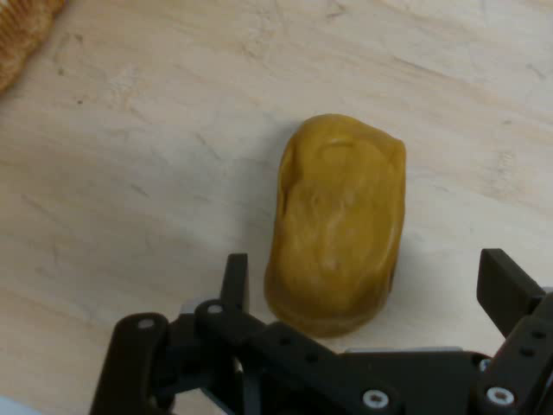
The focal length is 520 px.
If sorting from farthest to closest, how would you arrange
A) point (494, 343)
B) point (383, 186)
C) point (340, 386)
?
point (494, 343)
point (383, 186)
point (340, 386)

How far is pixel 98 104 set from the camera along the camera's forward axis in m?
0.24

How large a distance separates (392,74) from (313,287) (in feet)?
0.36

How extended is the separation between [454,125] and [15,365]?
0.713 ft

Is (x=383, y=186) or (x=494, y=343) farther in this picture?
(x=494, y=343)

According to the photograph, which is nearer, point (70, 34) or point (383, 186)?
point (383, 186)

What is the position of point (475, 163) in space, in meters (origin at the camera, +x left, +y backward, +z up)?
(-0.088, -0.234, 0.019)

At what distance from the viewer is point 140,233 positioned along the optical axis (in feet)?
0.76

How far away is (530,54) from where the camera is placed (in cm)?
24.0

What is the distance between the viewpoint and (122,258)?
0.23 meters

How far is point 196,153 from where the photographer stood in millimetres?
234

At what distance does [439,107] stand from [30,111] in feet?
0.60

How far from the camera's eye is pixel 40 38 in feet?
0.74

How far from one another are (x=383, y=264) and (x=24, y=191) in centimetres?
15.8

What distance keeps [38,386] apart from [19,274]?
0.05 metres

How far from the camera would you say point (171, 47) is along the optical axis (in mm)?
240

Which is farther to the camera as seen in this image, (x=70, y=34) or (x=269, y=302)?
(x=70, y=34)

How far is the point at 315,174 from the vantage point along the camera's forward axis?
0.20 m

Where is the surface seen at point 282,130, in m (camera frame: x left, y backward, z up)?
(-0.002, -0.236, 0.035)

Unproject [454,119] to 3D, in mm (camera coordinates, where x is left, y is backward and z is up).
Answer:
(-79, -236, 39)

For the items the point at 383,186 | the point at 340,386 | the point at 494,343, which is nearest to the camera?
the point at 340,386

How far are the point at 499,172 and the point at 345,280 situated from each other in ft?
0.32

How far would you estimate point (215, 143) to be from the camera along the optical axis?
0.771 ft
